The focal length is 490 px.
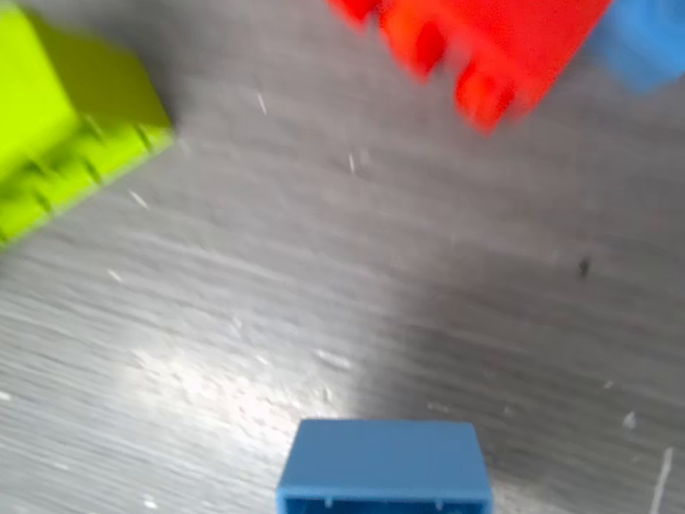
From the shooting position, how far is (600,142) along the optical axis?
0.317 ft

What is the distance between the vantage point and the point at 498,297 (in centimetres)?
10.6

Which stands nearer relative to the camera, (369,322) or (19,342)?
(369,322)

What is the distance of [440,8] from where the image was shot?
0.243 ft

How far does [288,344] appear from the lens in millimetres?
120

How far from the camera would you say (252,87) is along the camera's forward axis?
0.113 meters

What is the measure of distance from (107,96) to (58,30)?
0.042 feet

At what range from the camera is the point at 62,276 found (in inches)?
5.19

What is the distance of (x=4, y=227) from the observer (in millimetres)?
130

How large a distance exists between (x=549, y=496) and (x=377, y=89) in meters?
0.096

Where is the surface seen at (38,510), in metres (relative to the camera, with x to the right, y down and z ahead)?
(-0.086, 0.068, 0.145)

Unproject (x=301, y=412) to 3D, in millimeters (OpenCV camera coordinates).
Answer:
(-10, 36, 121)

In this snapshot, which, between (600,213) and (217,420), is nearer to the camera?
(600,213)

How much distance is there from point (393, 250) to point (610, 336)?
0.051 meters

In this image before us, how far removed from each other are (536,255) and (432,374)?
0.114 feet

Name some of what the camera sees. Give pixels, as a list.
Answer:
- blue brick (386, 491)

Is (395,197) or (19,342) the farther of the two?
(19,342)

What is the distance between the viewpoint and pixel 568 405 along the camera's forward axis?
0.345 feet
